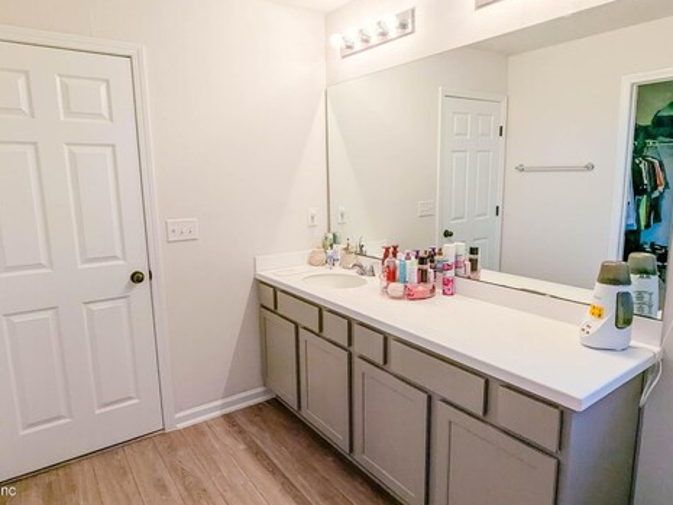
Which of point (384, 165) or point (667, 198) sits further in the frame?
point (384, 165)

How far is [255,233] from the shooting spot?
8.68 feet

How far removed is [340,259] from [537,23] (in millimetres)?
1620

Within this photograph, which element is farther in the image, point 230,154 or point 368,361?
point 230,154

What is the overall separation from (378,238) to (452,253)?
0.67m

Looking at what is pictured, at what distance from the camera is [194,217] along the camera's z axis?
95.1 inches

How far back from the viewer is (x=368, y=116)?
2.61 metres

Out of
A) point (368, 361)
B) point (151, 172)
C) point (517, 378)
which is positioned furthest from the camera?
point (151, 172)

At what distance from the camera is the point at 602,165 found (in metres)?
1.58

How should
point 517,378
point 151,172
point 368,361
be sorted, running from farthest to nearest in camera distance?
point 151,172, point 368,361, point 517,378

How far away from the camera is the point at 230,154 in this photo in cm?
249

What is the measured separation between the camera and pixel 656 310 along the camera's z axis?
1.43 meters

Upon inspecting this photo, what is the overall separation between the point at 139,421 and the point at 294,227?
1.39 m

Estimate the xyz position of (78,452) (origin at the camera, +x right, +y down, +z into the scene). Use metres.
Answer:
(-1.30, 1.01, 2.25)

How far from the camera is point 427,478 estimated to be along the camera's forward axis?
164 centimetres

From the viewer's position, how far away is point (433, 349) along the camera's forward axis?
1516 mm

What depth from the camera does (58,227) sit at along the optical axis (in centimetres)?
206

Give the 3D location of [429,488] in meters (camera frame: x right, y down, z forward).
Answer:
(0.35, 0.88, 1.64)

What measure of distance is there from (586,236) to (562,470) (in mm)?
866

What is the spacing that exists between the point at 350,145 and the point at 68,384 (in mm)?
1993

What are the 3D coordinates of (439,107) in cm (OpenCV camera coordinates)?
(51, -72, 219)

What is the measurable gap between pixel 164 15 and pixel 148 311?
1.50 m

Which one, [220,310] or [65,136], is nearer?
[65,136]
